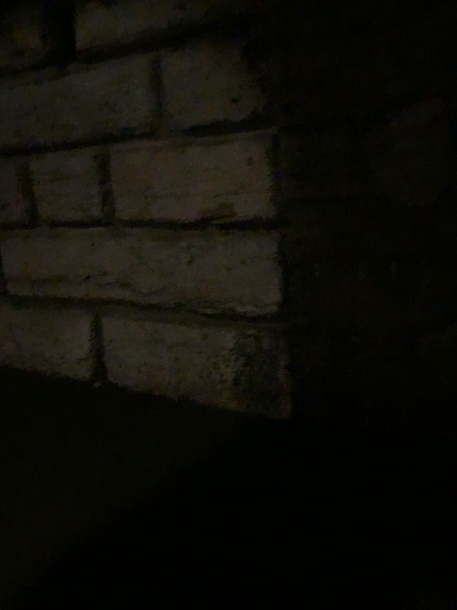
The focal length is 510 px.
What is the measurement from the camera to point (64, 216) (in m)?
3.00

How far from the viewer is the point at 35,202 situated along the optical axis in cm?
311

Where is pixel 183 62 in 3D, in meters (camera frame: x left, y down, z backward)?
(0.21, -1.11, -2.38)

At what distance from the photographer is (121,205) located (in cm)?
277

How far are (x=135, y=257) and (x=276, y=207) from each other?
2.99 feet

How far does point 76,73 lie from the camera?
275 cm

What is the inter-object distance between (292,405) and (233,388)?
324 mm

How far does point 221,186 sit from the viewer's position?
2.44m

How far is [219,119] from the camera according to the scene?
238cm

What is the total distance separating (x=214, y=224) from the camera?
2.52 metres

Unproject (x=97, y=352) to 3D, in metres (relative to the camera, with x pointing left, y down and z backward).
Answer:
(0.80, 0.34, -3.13)

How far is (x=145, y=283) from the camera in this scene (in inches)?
112

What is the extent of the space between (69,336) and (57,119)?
4.27 ft

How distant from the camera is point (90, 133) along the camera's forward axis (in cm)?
278

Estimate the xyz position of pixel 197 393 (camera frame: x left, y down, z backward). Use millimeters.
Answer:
(165, 522, -2789)
